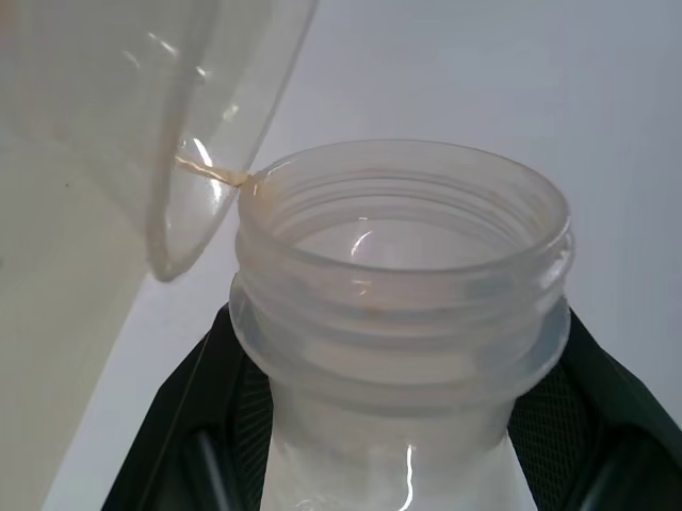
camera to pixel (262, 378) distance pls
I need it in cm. Roughly 6.8 centimeters from the viewpoint.
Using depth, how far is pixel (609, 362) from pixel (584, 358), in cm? Looks like 0.4 centimeters.
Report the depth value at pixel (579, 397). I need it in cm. Maybe 6.4 centimeters.
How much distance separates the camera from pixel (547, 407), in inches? Depth: 2.7 inches.
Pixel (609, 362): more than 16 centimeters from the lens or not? No.
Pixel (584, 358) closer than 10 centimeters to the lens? Yes.
